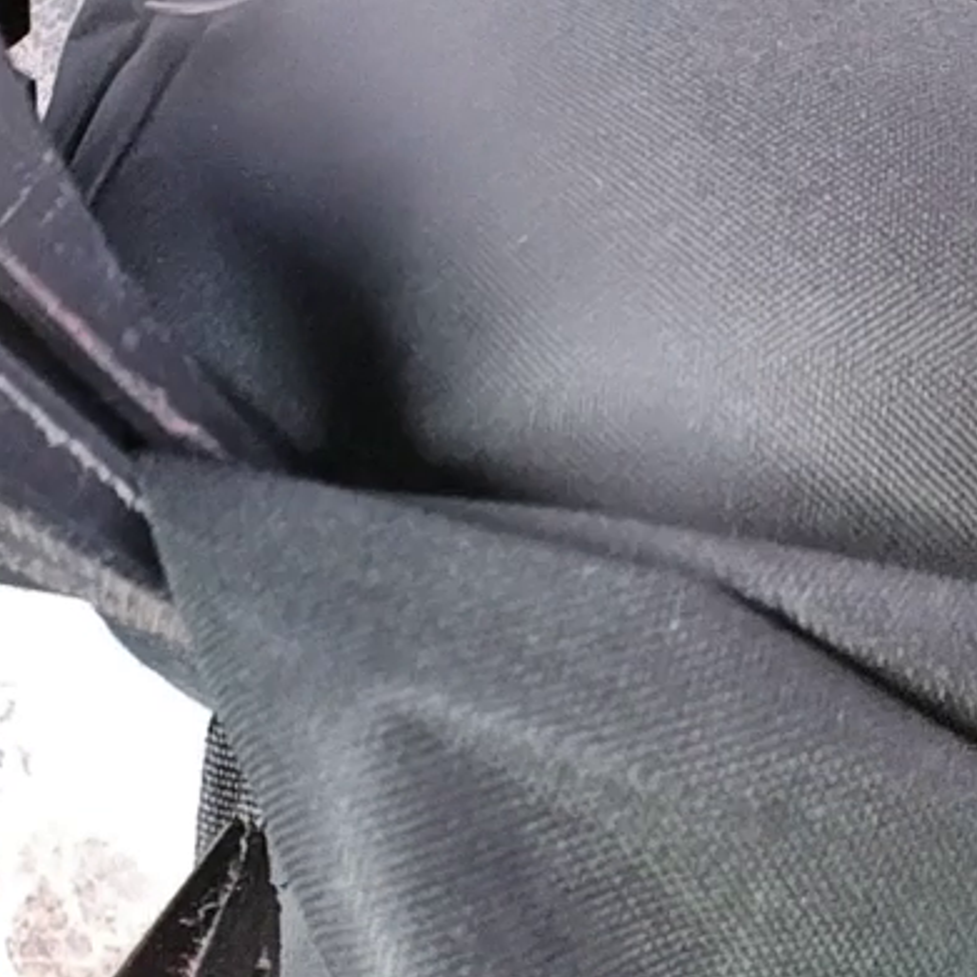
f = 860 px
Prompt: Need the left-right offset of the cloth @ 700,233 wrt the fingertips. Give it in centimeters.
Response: 2.6 centimeters right

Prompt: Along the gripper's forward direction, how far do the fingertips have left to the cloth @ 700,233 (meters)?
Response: 0.013 meters

